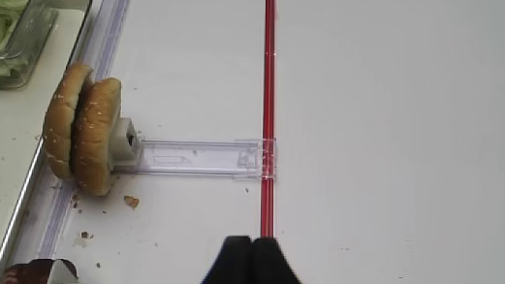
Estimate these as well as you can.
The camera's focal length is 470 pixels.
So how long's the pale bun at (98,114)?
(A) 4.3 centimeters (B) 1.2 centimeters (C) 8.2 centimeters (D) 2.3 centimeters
(C)
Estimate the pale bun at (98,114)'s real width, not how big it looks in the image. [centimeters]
2.2 centimeters
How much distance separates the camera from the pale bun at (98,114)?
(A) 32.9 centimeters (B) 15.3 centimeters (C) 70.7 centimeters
(A)
